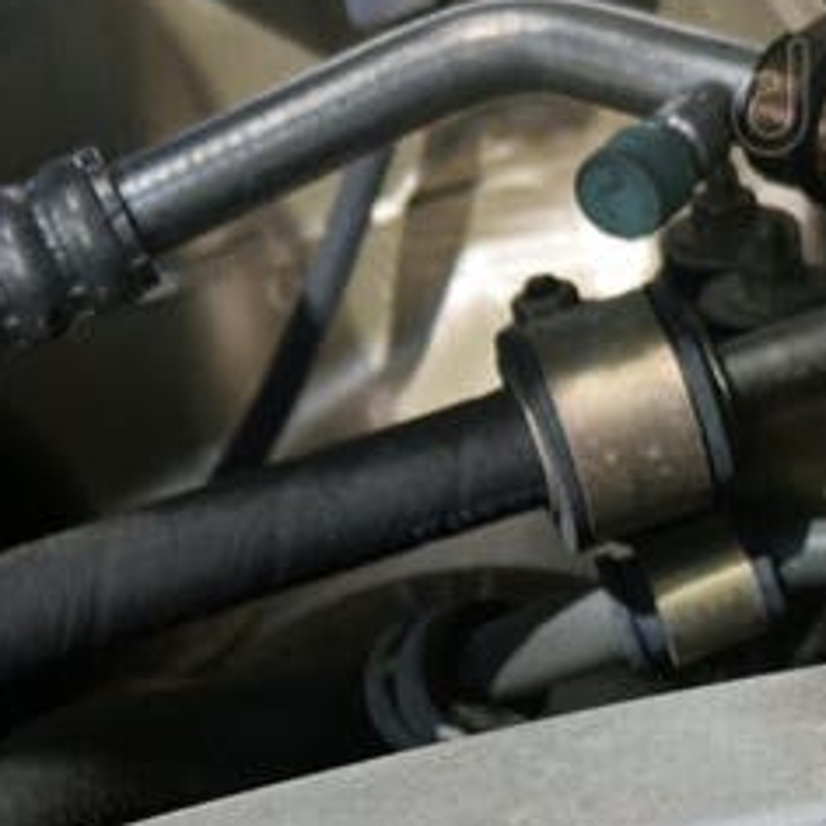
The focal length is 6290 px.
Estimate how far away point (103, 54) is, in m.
1.149
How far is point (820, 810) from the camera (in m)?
0.893
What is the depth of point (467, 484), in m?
1.027
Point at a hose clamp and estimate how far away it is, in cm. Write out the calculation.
Position in the image: (621, 414)
Opposite edges: (579, 302), (659, 526)
Span in the image = √((659 - 579)² + (526 - 302)²) = 238 px
Physical span ≈ 3.9 cm
Depth = focal length × physical span / span in the image = 6290 × 3.9 / 238 = 103.1 cm
